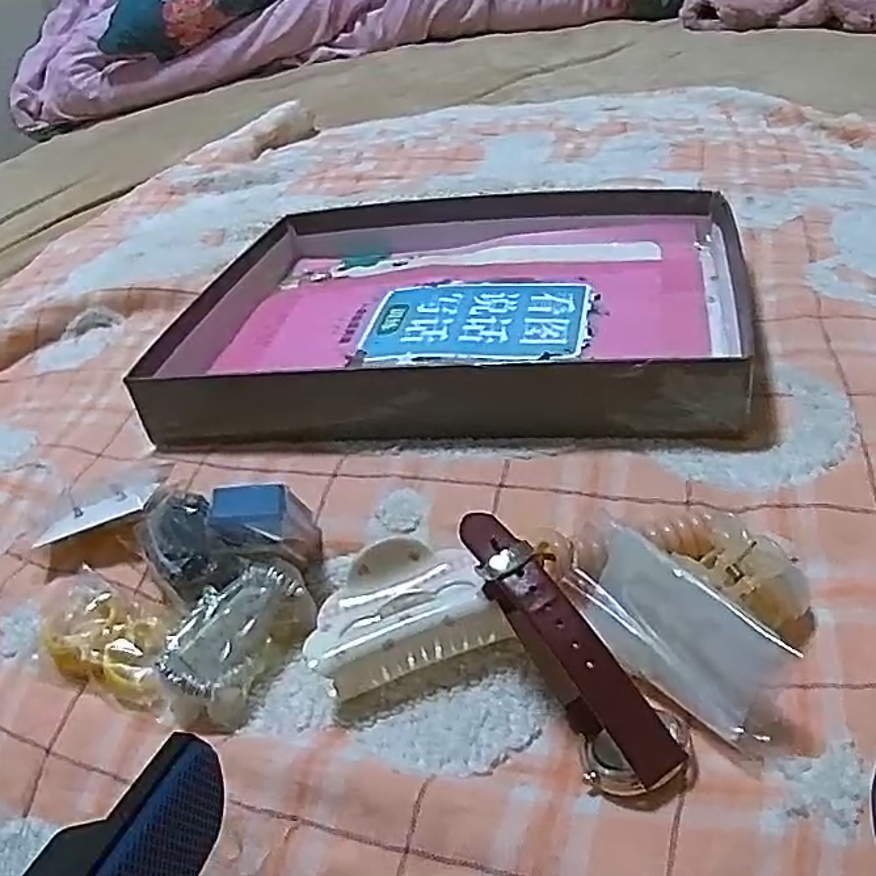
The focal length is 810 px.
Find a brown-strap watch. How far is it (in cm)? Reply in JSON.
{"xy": [594, 689], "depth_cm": 22.8}
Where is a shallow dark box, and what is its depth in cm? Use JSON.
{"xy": [543, 398], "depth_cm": 33.9}
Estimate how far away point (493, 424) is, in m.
0.350
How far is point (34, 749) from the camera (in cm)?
25.7
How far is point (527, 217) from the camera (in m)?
0.510
